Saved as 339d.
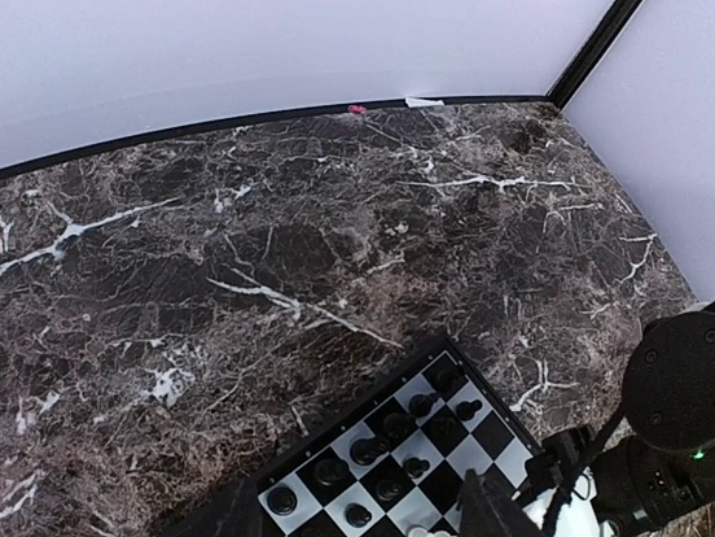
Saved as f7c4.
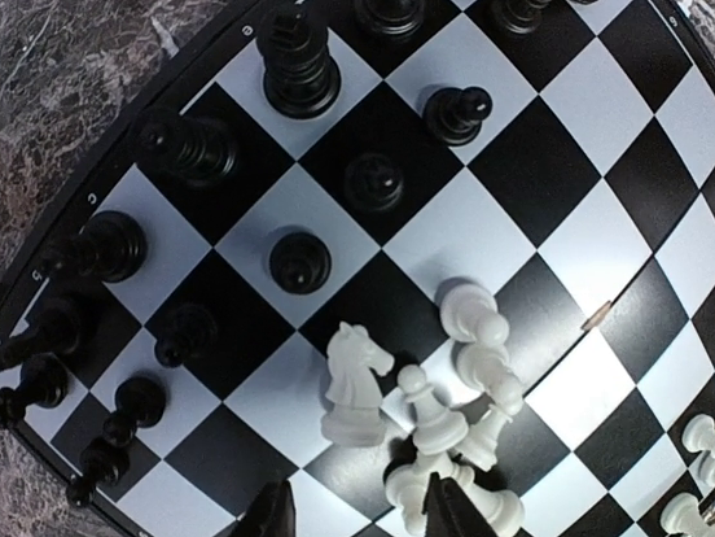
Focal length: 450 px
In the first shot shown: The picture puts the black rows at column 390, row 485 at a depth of 28.8 cm.
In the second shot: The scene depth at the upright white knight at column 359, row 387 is 11.2 cm.
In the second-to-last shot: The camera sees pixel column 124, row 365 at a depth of 29.3 cm.
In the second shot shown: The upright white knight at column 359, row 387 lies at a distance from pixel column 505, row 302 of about 4.7 cm.
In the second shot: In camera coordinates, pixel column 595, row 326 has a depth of 12.4 cm.
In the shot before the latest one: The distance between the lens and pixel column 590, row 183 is 60.5 cm.
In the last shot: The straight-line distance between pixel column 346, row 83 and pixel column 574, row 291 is 8.8 cm.
